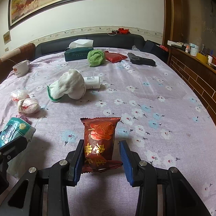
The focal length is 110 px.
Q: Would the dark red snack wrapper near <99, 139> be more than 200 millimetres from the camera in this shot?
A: nope
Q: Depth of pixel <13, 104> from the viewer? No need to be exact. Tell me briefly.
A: 216 millimetres.
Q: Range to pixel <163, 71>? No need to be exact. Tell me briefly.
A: The camera is 385 millimetres from pixel <163, 71>.
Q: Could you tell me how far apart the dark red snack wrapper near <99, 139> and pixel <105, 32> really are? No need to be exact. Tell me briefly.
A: About 1792 millimetres apart.
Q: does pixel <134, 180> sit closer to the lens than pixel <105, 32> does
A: yep
